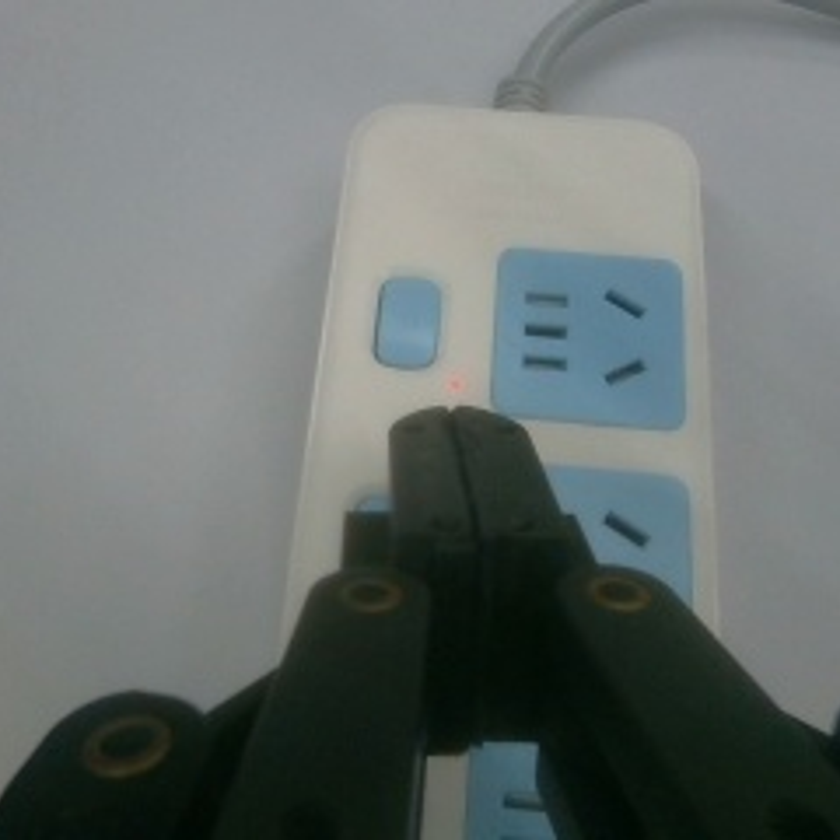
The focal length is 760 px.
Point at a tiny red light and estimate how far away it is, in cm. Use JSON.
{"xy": [456, 383], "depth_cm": 13.7}
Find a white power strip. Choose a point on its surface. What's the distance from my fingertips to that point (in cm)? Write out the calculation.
Where the fingertips would meet: at (443, 478), depth: about 11.2 cm
White power strip: at (512, 211), depth: about 14.8 cm
Ahead = object depth - fingertip depth = 14.8 - 11.2 = 3.6 cm
Right of the fingertips: about 1.7 cm
Down from the fingertips: about -4.9 cm
Distance = sqrt(ahead^2 + right^2 + down^2) = sqrt(3.6^2 + 1.7^2 + (-4.9)^2) = 6.3 cm
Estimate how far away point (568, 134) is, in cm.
15.5
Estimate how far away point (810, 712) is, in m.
0.145
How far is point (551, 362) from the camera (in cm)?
13.7
